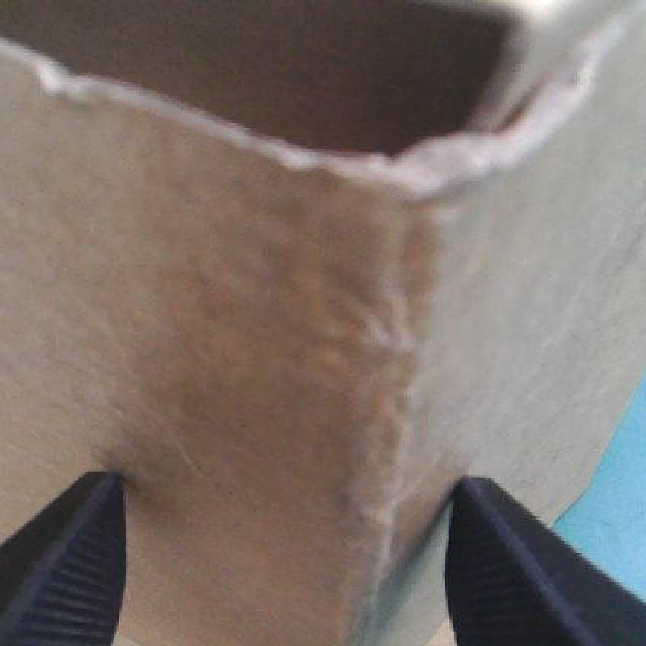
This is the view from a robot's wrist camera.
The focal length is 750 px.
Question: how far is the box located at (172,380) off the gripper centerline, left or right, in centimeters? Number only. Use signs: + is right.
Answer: -1.5

